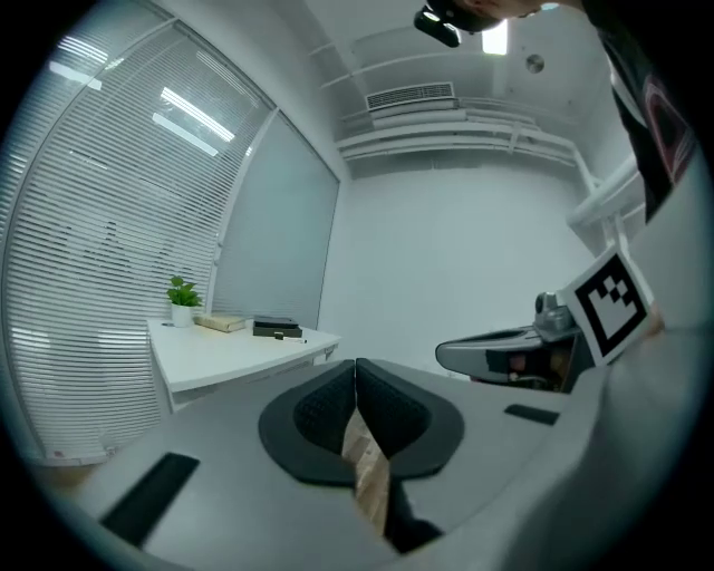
Operator: Can you tell how far the desk at <222, 350> is from the camera?
Robot: Roughly 1.4 feet from the viewpoint.
